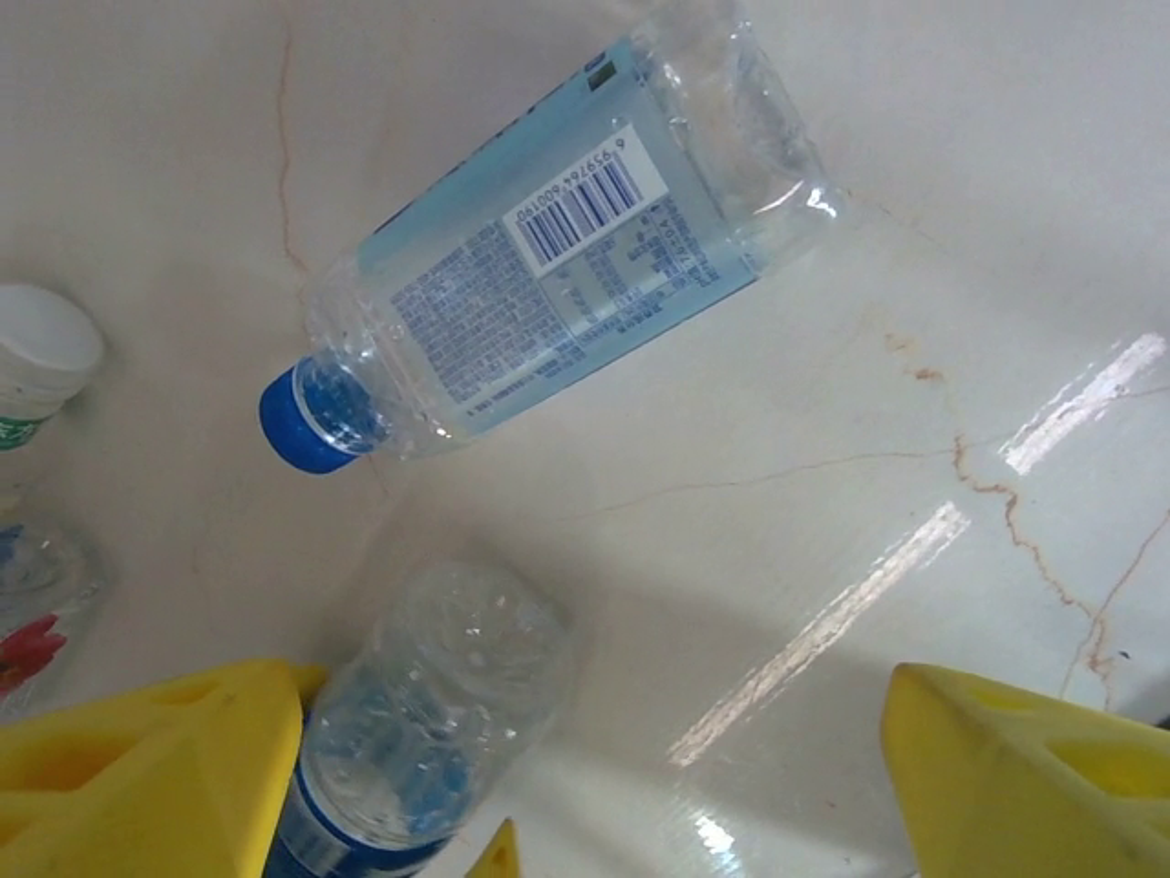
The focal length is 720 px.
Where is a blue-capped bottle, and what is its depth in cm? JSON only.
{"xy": [644, 192], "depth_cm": 13.8}
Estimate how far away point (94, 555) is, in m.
0.299
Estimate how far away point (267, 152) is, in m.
0.222
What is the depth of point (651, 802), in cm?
25.3
